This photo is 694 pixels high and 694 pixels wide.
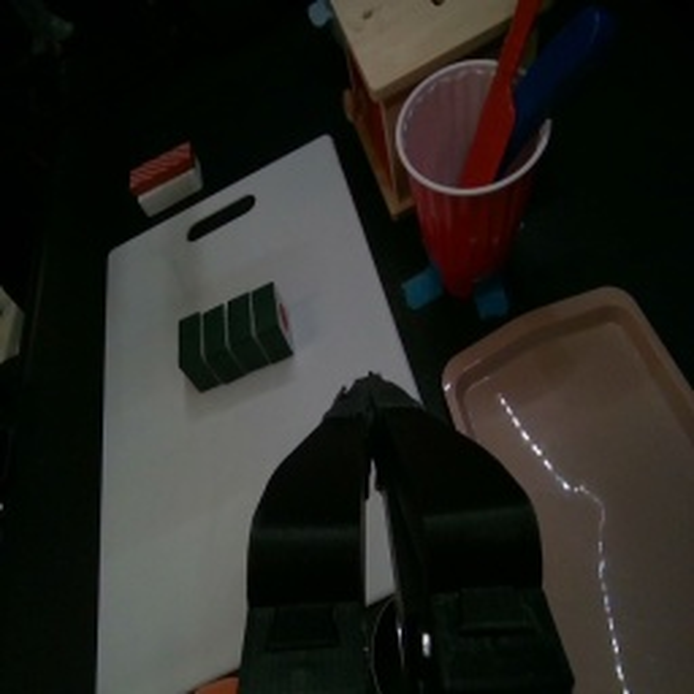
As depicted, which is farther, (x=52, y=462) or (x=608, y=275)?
(x=52, y=462)

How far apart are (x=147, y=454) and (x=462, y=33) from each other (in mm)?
368

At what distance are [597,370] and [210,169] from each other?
454 mm

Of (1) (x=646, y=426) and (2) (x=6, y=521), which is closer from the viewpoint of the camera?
(1) (x=646, y=426)

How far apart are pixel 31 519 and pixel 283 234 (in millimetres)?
304

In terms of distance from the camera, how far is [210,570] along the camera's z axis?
1.041 ft

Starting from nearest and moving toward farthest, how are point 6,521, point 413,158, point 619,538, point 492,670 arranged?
point 492,670 < point 619,538 < point 413,158 < point 6,521

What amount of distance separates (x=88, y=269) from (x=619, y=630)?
57.2 cm

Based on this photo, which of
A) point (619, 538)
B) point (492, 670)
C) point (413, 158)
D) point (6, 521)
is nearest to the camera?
point (492, 670)

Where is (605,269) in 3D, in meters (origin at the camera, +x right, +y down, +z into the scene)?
(0.208, -0.046, 0.343)

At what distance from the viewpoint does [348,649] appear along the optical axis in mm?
68

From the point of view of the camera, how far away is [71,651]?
0.317 meters

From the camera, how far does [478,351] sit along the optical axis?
326mm

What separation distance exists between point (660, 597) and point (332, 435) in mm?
254

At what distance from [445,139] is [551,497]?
0.214m

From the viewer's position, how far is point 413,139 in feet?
1.039

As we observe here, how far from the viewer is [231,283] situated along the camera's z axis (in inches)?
17.12

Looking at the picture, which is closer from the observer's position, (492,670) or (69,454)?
(492,670)

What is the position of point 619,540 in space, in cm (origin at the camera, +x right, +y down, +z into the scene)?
(16.8, 9.2, 26.2)

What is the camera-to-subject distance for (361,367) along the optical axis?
35.8cm

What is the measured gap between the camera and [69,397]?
42.7 centimetres

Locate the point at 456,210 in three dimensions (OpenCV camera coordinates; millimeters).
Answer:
(70, -66, 278)

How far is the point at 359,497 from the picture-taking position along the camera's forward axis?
3.15 inches
